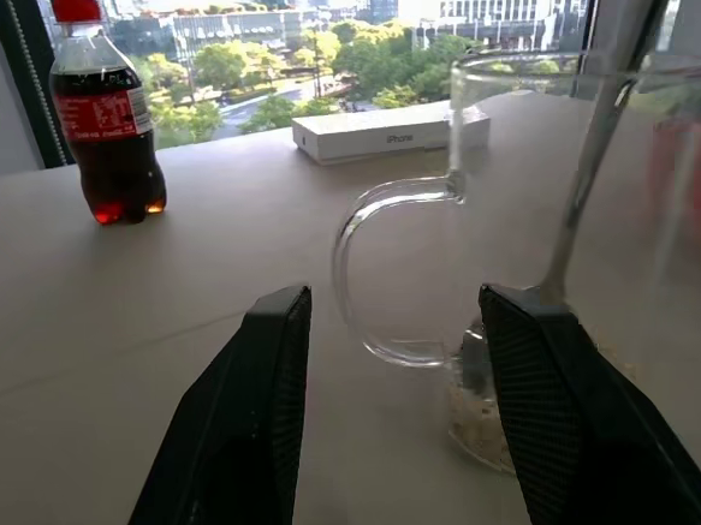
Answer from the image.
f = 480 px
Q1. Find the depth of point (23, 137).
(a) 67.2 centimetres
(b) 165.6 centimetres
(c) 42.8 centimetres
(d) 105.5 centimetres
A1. a

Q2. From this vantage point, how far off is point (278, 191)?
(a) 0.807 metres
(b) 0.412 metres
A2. b

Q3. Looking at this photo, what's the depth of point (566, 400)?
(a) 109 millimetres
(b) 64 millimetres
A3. b

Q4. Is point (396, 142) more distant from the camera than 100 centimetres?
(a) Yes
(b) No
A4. b

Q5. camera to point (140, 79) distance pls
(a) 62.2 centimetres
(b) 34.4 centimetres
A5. b

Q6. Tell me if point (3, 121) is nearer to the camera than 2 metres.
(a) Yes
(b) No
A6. a

